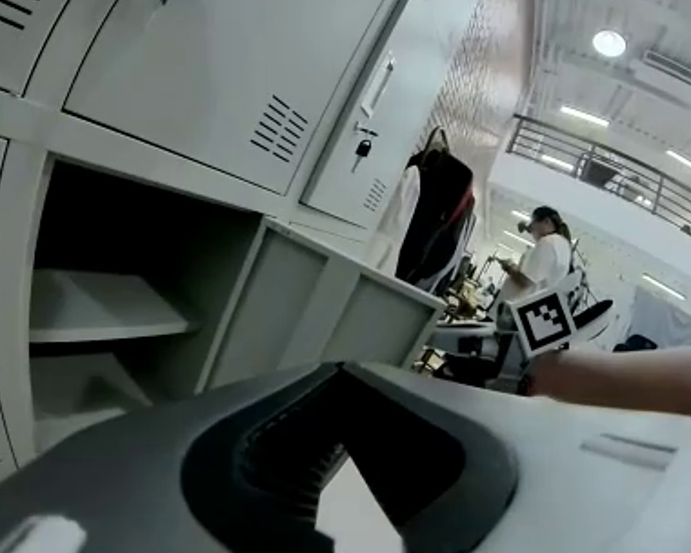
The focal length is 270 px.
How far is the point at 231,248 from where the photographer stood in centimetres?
38.7

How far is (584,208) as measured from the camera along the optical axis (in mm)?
3769

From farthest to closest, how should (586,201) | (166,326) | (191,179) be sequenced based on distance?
(586,201)
(166,326)
(191,179)

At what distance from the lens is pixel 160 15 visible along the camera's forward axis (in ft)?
0.420

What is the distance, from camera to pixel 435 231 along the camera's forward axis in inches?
45.98

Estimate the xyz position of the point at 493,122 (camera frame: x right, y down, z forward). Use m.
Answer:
(1.951, -1.928, 2.973)

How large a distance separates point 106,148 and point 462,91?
2328mm

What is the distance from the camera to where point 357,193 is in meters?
0.479

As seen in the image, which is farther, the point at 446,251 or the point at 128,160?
the point at 446,251

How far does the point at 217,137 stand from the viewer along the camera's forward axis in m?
0.231

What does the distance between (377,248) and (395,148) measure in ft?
2.050

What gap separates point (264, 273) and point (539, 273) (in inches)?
62.86

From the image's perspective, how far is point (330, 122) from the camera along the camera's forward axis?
34.2 centimetres

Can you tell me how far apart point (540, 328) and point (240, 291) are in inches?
15.13

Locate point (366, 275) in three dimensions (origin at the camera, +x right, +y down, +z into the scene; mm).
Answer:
(26, -1, 341)

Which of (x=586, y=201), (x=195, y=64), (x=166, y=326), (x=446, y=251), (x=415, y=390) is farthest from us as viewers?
(x=586, y=201)

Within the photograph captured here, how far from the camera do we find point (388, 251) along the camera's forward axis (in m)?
1.129

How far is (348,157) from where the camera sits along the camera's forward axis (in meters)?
0.396

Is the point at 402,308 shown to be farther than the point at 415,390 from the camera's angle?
Yes

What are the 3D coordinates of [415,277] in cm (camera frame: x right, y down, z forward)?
(32.1, 0.7, 124.8)

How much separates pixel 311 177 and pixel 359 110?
4.87 inches

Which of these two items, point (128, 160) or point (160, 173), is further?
point (160, 173)

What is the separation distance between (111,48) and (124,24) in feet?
0.068
